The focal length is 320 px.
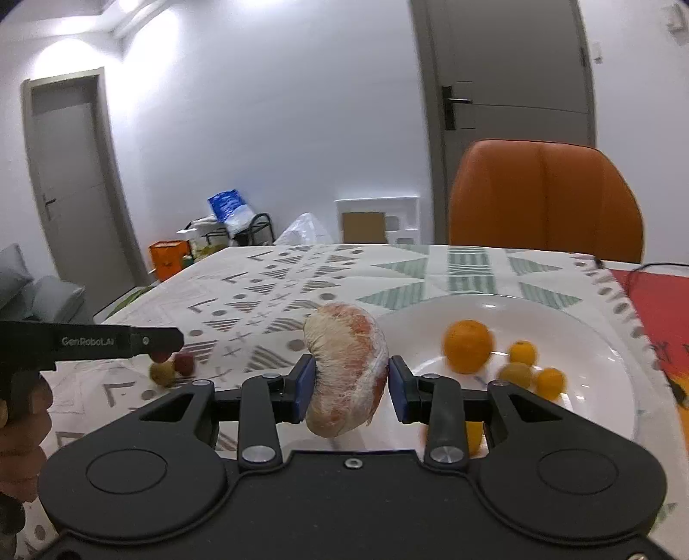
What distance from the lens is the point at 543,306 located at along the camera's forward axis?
0.235 meters

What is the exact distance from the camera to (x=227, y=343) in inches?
12.00

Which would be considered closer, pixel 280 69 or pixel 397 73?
pixel 397 73

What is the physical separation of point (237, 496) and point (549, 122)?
1738 millimetres

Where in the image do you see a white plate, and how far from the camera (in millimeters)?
[603, 345], 182 millimeters

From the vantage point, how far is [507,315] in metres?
0.250

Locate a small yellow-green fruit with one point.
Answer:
(162, 373)

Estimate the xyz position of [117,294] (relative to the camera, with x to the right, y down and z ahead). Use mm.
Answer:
(-2082, 90, 2281)

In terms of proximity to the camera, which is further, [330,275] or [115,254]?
[115,254]

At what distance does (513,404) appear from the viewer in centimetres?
7.9

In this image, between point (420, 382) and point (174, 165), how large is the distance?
2.565 metres

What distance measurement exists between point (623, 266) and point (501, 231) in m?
0.294

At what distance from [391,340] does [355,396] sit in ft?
0.432

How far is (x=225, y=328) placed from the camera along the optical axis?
1.091 feet

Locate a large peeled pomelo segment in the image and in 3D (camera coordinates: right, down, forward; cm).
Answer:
(345, 371), at (-0.3, 3.5, 12.7)

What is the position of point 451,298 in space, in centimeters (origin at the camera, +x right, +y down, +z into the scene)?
(8.4, 1.2, 27.0)

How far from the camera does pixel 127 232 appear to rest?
2.223 metres

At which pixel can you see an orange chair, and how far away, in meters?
(545, 198), 0.617 meters

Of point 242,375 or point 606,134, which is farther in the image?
point 606,134

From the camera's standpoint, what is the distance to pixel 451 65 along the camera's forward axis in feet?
4.107

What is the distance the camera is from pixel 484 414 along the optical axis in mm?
83
